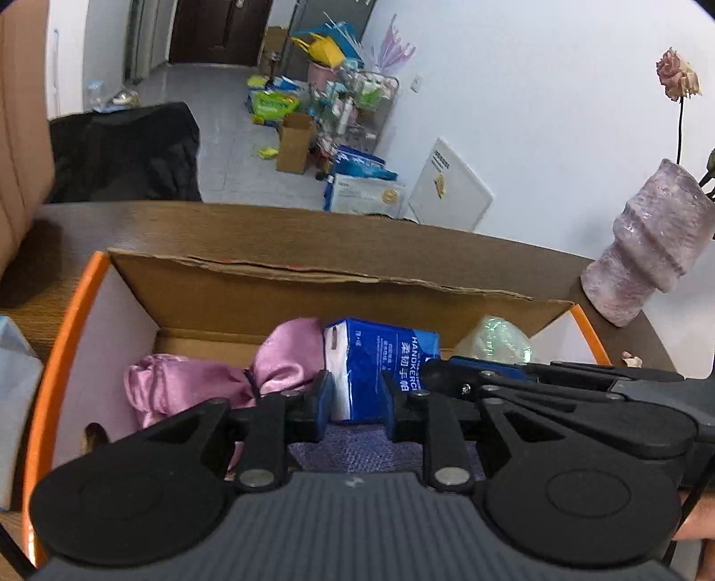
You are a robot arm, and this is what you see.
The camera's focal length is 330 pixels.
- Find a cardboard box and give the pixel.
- (277, 286)
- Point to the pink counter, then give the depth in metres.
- Not in the image
